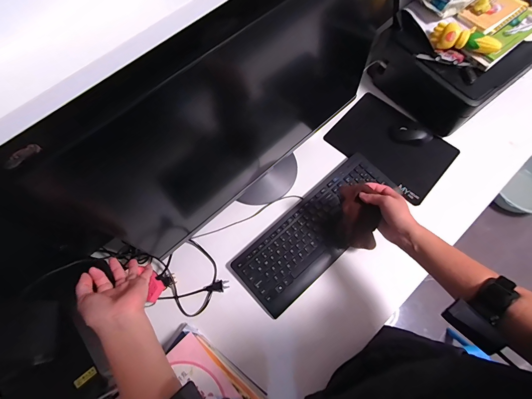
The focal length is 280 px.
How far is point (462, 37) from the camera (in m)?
0.599
